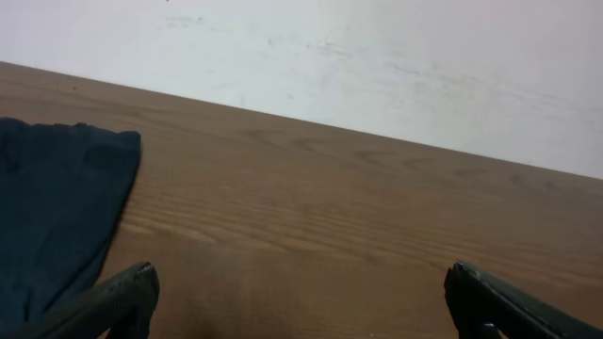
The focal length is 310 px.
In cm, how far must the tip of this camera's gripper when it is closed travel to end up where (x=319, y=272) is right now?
22.3

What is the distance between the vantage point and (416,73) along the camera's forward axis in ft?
1.89

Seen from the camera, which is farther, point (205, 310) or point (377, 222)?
point (377, 222)

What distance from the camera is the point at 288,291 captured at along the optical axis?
0.28m

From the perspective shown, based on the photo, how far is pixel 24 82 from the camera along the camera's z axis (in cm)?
49.2

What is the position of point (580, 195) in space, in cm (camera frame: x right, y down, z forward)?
(56.8, 5.2, 62.2)

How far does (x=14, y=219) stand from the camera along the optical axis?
0.27 meters

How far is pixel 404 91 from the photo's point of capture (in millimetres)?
595

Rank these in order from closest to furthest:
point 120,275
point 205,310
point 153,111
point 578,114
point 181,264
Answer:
1. point 120,275
2. point 205,310
3. point 181,264
4. point 153,111
5. point 578,114

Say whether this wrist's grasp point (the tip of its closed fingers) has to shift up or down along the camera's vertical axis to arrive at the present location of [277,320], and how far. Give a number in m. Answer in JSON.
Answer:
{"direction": "down", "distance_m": 0.092}

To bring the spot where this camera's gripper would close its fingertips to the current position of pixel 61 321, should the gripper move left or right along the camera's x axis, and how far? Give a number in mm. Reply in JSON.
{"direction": "left", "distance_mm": 46}

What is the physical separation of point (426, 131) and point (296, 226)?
1.369ft

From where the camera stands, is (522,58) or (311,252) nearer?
(311,252)

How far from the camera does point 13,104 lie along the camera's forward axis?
1.413 ft

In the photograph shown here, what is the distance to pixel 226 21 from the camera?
0.52m

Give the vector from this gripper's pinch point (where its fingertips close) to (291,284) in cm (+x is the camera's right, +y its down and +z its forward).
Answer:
(-1.1, 7.4, 19.1)

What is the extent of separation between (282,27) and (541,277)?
1.726 feet

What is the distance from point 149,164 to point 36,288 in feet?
0.64

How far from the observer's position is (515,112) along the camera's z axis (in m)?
0.63

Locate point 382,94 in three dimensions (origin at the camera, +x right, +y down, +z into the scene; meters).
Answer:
(0.152, -0.147, 0.595)

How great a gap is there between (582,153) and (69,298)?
3.089 feet

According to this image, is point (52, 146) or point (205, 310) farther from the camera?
point (52, 146)

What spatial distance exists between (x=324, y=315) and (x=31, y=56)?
2.131ft

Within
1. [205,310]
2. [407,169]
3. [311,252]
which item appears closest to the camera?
[205,310]

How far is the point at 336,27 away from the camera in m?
0.53

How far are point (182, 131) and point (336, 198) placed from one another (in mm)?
260

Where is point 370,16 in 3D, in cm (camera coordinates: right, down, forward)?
(11.4, -26.4, 52.3)
